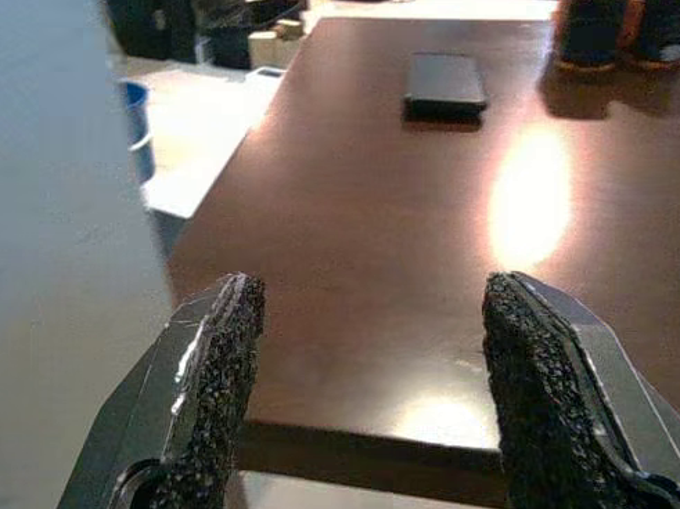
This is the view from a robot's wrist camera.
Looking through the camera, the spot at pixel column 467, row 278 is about 33 centimeters away.
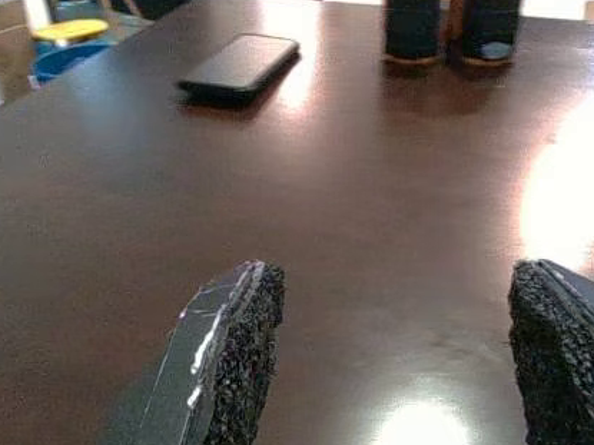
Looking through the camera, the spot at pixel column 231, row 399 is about 8 centimeters away.
